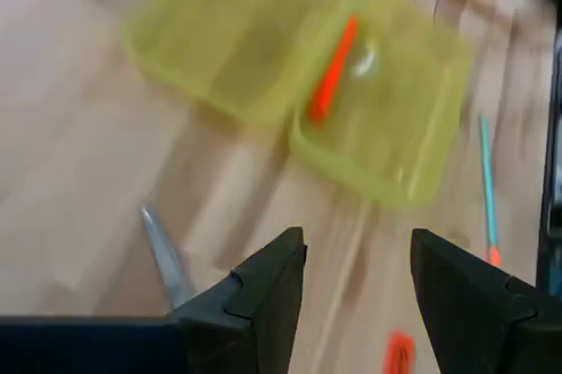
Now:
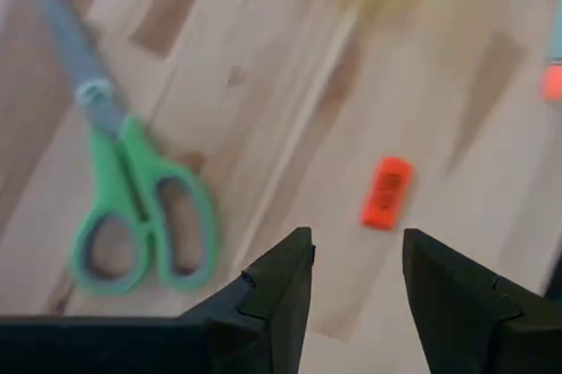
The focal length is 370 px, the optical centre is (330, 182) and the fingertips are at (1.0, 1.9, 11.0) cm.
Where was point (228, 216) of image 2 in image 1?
out of view
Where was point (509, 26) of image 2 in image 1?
[458, 223]
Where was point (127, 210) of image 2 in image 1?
out of view
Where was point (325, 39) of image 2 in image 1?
[343, 246]
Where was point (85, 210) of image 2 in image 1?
out of view
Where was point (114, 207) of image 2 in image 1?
out of view
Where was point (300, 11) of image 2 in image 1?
[326, 229]
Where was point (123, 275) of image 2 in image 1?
out of view
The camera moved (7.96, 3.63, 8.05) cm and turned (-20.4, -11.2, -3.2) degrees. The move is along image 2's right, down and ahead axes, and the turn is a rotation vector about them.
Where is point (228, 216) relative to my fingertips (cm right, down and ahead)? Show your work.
Same point in image 1: out of view, so can't triangulate
Depth ≈ 23.6 cm
Right of the camera = (x - centre x) * depth / focal length = (228 - 330) * 23.6 / 370 = -6.5 cm
Down from the camera = (y - centre y) * depth / focal length = (216 - 182) * 23.6 / 370 = 2.2 cm
From the fingertips = (right, down, depth) - fingertips = (-6.5, 2.2, 23.6) - (1.0, 1.9, 11.0) = (-7.5, 0.3, 12.6) cm
Would closing now pinch that exact spot? no
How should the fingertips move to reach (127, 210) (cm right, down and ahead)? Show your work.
Same point in image 1: out of view, so can't triangulate
Depth ≈ 21.2 cm
Right of the camera = (x - centre x) * depth / focal length = (127 - 330) * 21.2 / 370 = -11.6 cm
Down from the camera = (y - centre y) * depth / focal length = (210 - 182) * 21.2 / 370 = 1.6 cm
From the fingertips = (right, down, depth) - fingertips = (-11.6, 1.6, 21.2) - (1.0, 1.9, 11.0) = (-12.6, -0.3, 10.2) cm
Would closing now pinch that exact spot? no
